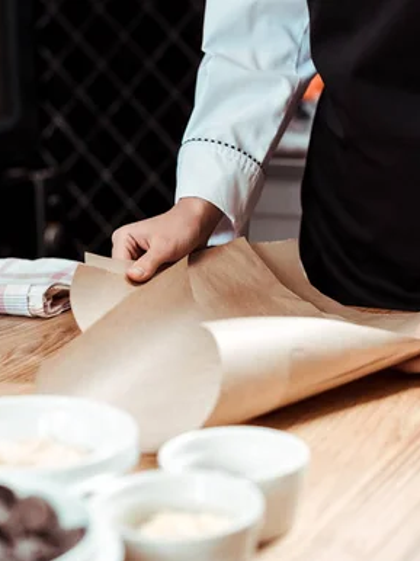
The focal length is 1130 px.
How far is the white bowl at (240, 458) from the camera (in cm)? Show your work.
Opposite edges: (157, 461), (309, 461)
Real size ≈ 10.7 cm
Apparent size = 309 - 157 = 152 px
Distance from the camera = focal length · real size / apparent size = 1130 · 10.7 / 152 = 79.5 cm
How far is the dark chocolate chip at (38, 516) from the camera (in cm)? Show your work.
Opposite edges: (24, 498), (49, 530)
Real size ≈ 2.2 cm
Apparent size = √((49 - 24)² + (530 - 498)²) = 41 px
Distance from the camera = focal length · real size / apparent size = 1130 · 2.2 / 41 = 60.6 cm
